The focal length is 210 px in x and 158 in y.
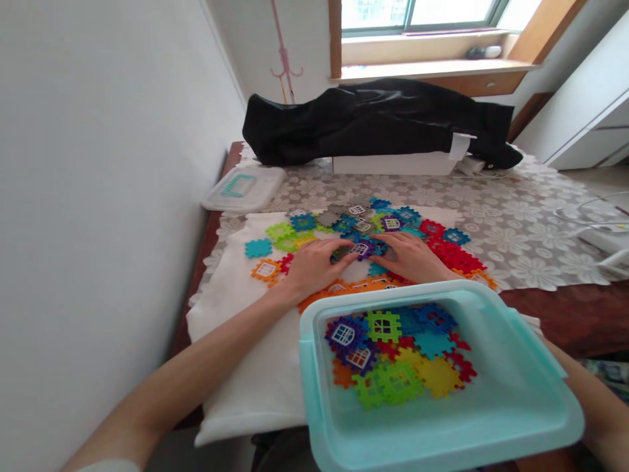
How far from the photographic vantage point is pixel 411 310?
0.325 metres

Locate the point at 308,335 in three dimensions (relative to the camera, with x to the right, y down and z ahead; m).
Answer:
(-0.005, 0.144, 0.231)

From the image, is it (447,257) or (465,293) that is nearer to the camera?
(465,293)

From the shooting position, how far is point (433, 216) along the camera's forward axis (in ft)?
1.500

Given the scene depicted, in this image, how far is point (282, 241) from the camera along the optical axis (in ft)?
1.474

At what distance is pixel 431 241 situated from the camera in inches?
16.32

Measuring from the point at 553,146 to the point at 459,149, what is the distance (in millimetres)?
2125

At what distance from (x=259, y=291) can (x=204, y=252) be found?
0.185m

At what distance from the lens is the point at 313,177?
0.630 meters

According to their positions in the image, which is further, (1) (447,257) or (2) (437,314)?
(1) (447,257)

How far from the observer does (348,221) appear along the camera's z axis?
1.512ft

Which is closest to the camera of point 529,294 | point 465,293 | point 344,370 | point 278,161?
point 465,293

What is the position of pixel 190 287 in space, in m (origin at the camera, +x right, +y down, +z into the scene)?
(-0.239, 0.132, 0.428)

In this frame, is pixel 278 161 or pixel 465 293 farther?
pixel 278 161

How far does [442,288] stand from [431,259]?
10.7 centimetres

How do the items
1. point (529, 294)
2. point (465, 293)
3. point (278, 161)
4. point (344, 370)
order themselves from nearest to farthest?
point (465, 293)
point (344, 370)
point (529, 294)
point (278, 161)

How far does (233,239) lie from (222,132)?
0.690 m

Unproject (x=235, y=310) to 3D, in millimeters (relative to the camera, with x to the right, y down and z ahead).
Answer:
(-137, 174, 385)

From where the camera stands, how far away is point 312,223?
0.474 meters

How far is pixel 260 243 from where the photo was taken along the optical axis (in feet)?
1.470

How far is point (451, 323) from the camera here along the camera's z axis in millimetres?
304

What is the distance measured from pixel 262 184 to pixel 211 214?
0.579 ft

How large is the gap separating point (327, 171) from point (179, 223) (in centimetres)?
43.9
